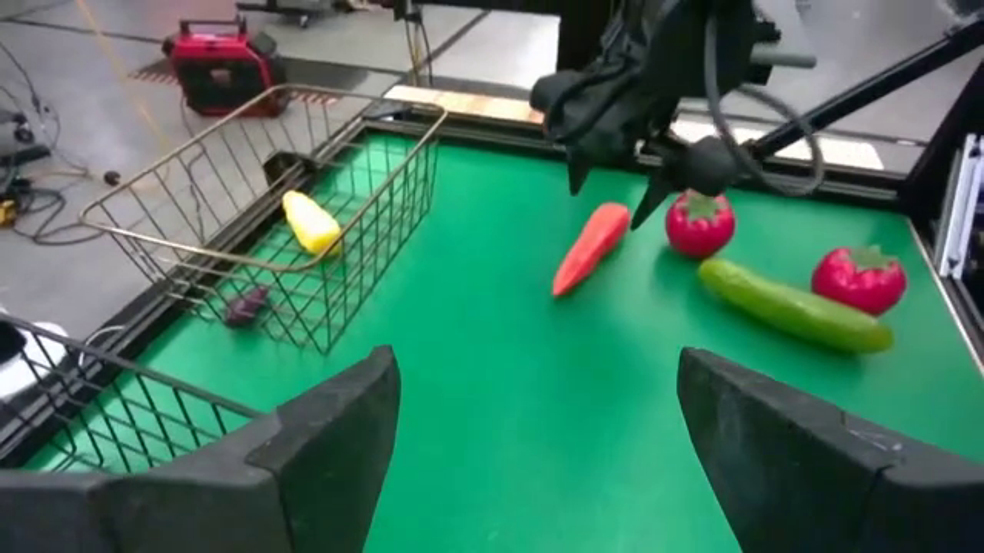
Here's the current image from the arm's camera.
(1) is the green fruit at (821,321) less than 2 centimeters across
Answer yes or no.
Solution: No.
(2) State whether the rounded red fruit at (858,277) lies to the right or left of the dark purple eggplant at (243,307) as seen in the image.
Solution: Right.
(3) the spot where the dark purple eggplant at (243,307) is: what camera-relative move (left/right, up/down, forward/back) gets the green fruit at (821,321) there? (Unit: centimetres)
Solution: 51.0 centimeters to the left, 0.9 centimeters up, 4.8 centimeters forward.
